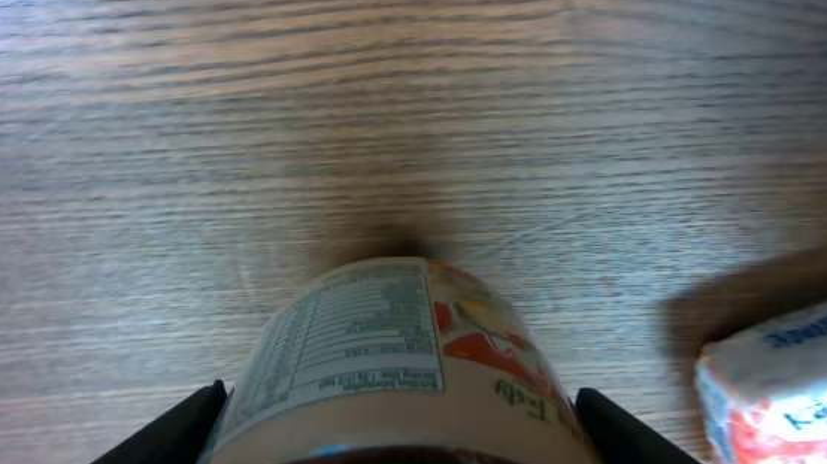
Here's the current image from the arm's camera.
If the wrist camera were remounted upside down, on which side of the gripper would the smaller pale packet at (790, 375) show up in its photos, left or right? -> left
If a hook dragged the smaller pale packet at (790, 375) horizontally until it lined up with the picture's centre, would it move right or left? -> left
